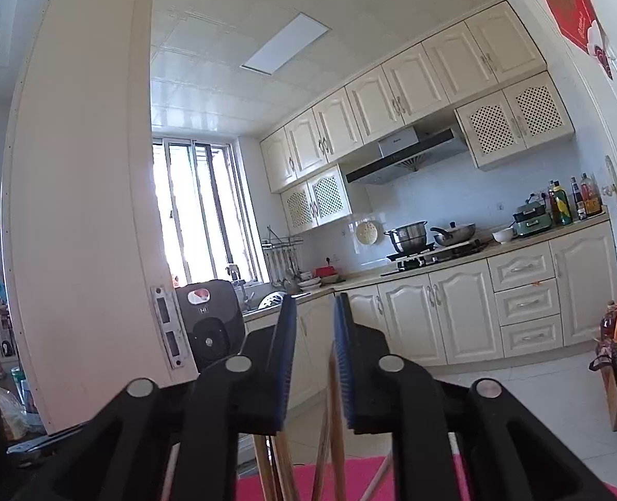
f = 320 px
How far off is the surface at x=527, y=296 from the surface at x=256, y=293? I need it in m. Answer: 2.044 m
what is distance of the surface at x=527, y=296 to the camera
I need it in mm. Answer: 1536 mm
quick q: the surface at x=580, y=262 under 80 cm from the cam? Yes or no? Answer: no
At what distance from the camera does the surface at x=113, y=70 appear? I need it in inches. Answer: 18.4 in
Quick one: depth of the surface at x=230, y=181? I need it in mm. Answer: 2918 mm
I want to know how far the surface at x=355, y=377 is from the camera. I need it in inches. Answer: 3.3 in
